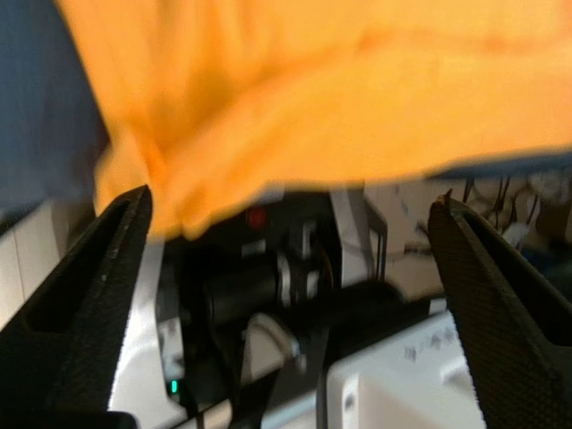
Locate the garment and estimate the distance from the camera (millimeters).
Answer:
[330,91], 231 millimeters

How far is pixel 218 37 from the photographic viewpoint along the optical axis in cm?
19.3

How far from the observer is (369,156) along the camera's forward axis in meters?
0.286

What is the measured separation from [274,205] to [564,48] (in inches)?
16.53

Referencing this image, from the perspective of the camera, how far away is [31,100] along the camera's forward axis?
6.76 inches

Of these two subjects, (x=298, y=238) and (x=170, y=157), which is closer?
(x=170, y=157)

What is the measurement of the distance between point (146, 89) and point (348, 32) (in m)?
0.101

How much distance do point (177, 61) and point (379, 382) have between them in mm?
286

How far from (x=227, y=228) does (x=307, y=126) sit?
16.60 inches

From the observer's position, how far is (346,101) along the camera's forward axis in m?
0.243

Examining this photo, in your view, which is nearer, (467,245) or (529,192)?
(467,245)

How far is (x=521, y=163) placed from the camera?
467 millimetres

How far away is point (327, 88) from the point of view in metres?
0.229

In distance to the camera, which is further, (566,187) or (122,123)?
(566,187)

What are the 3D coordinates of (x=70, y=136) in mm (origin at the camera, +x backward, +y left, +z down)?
(-191, 96, -35)

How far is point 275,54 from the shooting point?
20.9 centimetres

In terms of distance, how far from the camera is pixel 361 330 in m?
0.422

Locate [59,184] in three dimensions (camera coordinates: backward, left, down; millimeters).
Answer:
(-217, 115, -15)
